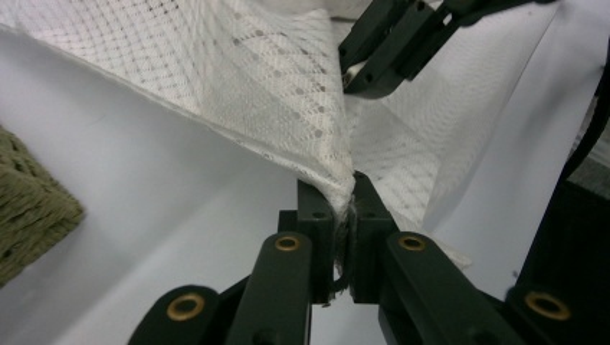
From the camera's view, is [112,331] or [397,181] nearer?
[112,331]

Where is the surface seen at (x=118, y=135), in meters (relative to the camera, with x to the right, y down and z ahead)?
(-0.115, -0.023, 0.192)

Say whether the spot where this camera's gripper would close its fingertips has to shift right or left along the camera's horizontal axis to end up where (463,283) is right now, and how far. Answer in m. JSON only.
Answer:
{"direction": "right", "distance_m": 0.019}

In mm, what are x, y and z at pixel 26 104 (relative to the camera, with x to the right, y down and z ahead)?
(-178, -44, 198)

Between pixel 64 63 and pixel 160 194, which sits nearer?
pixel 160 194

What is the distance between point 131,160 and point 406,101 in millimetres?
183

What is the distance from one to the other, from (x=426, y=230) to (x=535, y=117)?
0.436ft

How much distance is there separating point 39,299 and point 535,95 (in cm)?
33.5

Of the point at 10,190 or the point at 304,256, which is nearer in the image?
the point at 304,256

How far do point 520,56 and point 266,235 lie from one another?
0.828 ft

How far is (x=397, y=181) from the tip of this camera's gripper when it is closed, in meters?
0.09

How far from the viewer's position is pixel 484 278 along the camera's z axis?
0.17 m

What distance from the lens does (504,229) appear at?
18.0cm

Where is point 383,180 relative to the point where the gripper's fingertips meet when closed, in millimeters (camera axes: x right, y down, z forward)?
(37, -3, 74)

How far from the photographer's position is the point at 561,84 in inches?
9.58

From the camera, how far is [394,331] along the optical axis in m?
0.07

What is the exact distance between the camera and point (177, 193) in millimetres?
177

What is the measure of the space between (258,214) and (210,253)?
0.03m

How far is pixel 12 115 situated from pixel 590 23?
462 mm

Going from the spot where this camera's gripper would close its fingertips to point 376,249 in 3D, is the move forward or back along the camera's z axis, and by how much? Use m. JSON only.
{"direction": "back", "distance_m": 0.038}

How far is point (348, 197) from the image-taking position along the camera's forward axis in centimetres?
8.8

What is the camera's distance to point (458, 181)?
19.3 cm

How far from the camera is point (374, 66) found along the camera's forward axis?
0.11 m

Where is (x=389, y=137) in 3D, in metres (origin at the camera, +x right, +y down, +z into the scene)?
(0.055, -0.023, 0.205)

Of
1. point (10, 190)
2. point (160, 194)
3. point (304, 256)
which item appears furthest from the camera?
point (160, 194)

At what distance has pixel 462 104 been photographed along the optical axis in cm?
22.3

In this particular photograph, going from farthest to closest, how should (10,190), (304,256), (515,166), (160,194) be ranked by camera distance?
(515,166) → (160,194) → (10,190) → (304,256)
